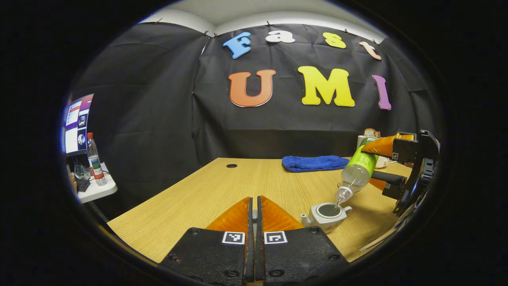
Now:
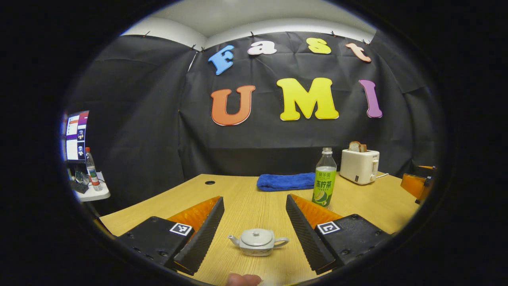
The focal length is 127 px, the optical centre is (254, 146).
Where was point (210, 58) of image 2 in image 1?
[225, 43]
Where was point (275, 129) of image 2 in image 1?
[296, 112]
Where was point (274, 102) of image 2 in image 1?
[295, 87]
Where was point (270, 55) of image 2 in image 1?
[289, 44]
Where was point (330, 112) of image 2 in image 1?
[347, 100]
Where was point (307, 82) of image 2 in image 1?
[326, 71]
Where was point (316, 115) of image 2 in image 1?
[335, 101]
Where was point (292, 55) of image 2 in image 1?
[310, 46]
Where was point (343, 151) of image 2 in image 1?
[359, 137]
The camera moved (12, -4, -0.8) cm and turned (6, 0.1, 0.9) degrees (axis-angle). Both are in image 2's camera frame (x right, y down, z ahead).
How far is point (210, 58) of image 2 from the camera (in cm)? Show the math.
Match in image 1: (225, 43)
Lens distortion: too large to triangulate
Depth ≈ 81.8 cm
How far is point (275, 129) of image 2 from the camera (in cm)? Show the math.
Match in image 1: (296, 112)
Lens distortion: too large to triangulate
Depth ≈ 68.4 cm
